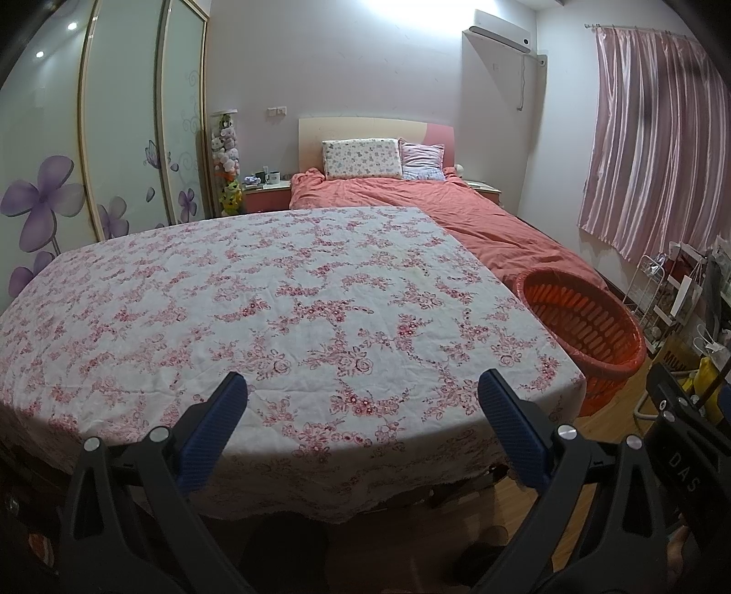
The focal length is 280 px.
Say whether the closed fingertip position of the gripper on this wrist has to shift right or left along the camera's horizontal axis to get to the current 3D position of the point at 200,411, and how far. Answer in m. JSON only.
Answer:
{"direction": "left", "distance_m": 0.056}

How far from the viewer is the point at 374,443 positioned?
0.188 m

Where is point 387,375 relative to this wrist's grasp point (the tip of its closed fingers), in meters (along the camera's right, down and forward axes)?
(0.019, 0.030, 0.105)

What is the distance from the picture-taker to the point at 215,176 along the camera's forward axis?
2014 mm

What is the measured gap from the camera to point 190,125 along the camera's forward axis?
61.59 inches

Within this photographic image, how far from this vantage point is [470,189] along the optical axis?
6.881ft

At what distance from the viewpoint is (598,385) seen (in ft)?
0.860

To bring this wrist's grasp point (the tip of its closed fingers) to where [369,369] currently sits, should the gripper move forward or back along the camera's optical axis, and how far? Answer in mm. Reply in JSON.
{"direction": "forward", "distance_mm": 110}

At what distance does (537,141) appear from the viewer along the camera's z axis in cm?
234.3

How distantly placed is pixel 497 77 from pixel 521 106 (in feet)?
1.417

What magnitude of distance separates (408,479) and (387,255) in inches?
12.49

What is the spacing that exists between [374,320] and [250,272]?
20.1 cm

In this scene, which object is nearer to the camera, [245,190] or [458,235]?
[458,235]

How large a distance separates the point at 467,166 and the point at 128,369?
3.026 metres

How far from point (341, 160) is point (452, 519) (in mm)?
2333

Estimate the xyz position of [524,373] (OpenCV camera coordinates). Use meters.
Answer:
(0.154, 0.071, 0.235)

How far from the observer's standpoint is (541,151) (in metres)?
2.344

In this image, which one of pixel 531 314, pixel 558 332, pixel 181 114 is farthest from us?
pixel 181 114

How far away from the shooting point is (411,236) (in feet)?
1.652

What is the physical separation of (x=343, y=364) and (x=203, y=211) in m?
2.387

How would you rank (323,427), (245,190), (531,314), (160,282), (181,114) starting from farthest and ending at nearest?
1. (245,190)
2. (181,114)
3. (160,282)
4. (531,314)
5. (323,427)

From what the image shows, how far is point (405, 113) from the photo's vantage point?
7.019 ft

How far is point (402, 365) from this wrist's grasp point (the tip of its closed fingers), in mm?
122

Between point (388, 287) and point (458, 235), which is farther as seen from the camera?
point (458, 235)

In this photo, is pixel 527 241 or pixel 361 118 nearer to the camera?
pixel 527 241

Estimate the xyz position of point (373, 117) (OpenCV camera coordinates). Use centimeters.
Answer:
(7.9, -160.8, 211.8)

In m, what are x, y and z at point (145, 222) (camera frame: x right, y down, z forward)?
(-1.225, -0.428, 1.173)
